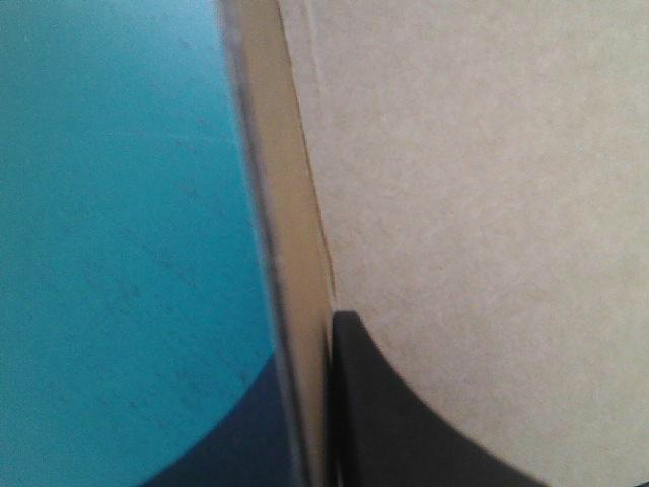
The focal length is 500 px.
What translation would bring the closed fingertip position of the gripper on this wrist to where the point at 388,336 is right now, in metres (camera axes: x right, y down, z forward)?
(0.032, 0.027, 0.127)

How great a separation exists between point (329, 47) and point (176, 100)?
0.085 metres

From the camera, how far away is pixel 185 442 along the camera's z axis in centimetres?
30.5

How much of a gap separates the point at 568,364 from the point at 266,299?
14.8 cm

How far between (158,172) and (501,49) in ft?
0.590

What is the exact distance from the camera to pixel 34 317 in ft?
1.041

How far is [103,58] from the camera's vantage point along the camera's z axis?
10.52 inches

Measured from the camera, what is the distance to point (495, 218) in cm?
22.4

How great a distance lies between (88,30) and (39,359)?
206mm

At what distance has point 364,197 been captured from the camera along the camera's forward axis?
0.783ft

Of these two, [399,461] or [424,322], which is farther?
[424,322]

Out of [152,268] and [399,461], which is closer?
[399,461]

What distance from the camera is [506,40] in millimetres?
210

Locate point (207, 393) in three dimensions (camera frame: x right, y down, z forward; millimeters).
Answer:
(-66, 101, 292)

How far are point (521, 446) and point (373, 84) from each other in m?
0.187

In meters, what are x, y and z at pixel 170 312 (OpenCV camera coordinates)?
(-0.086, 0.054, 0.288)

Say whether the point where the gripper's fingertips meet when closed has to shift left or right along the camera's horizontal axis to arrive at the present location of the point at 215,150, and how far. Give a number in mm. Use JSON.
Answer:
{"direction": "left", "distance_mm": 56}

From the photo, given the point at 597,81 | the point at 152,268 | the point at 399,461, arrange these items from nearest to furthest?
the point at 399,461
the point at 597,81
the point at 152,268

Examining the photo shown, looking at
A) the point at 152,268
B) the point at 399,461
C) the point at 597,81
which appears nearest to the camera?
the point at 399,461

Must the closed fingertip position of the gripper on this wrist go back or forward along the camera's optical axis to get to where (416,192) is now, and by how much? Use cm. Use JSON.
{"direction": "forward", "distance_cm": 11.2}

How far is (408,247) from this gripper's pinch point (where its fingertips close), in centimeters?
12.5

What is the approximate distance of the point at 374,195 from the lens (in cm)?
23.7

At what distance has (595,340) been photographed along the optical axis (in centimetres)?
22.3

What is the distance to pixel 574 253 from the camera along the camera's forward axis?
21.8 cm

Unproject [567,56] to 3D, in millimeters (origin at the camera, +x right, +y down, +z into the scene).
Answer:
(99, -66, 204)

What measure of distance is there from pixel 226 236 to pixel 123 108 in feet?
0.290

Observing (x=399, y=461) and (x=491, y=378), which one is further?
(x=491, y=378)
